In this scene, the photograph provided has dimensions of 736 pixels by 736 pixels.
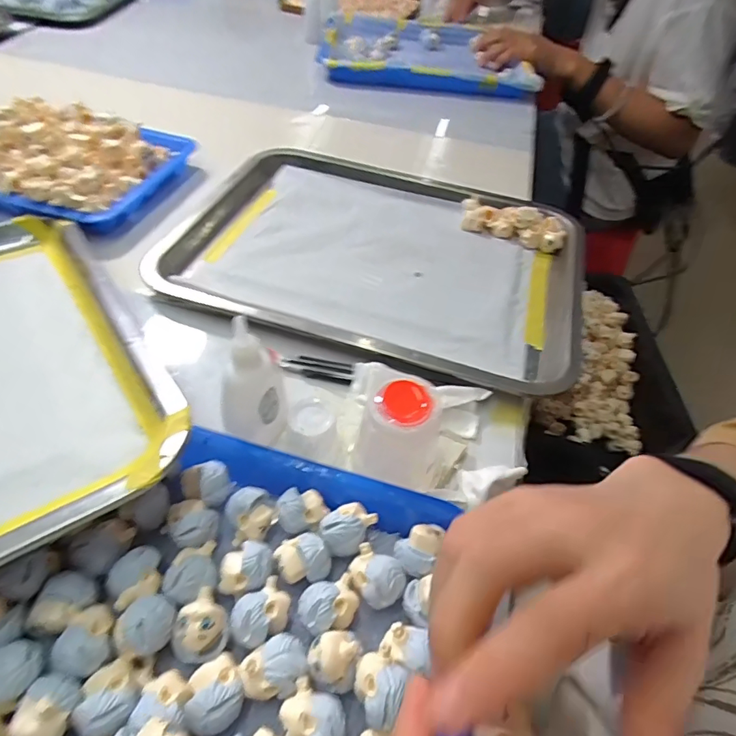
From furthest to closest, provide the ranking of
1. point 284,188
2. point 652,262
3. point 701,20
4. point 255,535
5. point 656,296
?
1. point 656,296
2. point 652,262
3. point 701,20
4. point 284,188
5. point 255,535

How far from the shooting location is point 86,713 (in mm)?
191

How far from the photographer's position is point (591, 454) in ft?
1.86

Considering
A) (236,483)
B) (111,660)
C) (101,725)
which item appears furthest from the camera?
(236,483)

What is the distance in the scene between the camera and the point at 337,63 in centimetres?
69.3

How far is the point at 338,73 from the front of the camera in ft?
2.31

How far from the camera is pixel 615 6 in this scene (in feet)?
2.79

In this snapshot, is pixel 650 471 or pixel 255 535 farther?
pixel 255 535

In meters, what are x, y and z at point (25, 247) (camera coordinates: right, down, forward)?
(-0.291, -0.102, 0.412)

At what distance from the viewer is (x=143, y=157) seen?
0.48 metres

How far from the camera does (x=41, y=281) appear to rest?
14.74 inches

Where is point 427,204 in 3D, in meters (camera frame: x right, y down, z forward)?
(0.063, -0.173, 0.513)

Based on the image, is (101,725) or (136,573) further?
(136,573)

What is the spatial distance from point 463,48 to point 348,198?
0.52 metres

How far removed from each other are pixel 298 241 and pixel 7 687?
368 mm

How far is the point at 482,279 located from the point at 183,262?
0.27 meters

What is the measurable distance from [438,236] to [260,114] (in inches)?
14.03

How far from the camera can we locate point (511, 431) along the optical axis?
1.092 feet

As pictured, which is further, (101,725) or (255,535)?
(255,535)

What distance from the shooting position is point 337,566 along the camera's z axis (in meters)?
0.25

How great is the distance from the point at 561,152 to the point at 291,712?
1082 mm

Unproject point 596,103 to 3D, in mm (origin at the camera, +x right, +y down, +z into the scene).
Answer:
(395, -456, 835)

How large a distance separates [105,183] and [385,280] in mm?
284
